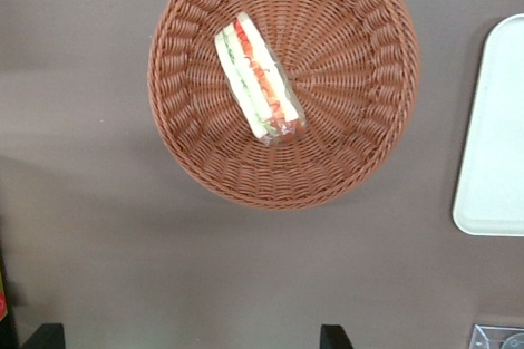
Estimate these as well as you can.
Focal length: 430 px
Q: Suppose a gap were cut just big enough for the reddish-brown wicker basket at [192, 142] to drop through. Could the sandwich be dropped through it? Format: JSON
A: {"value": "yes"}
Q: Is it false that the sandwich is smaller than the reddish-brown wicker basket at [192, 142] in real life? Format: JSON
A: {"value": "no"}
